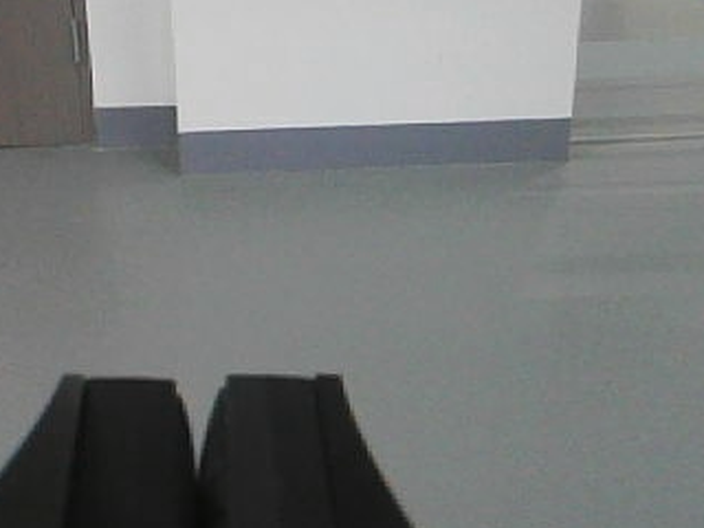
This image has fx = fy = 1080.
Which one is less deep in the scene, point column 465, row 205 or point column 265, row 339? point column 265, row 339
distance camera point column 667, row 159
A rough figure will do. Don't use digits. nine feet
Depth order question: does point column 687, row 225 come after point column 73, row 419 going away from the camera? yes
Tell me how far into the scene point column 133, row 45 sits, measured from the camera. A rough figure will do. Don't use digits. nine feet
How far is it from point column 133, row 45 over to point column 291, row 520? A rough figure will do. Don't use digits. nine feet
Using depth, how far is point column 667, row 159 from point column 265, row 339? A rough figure will do. Don't use digits. four feet
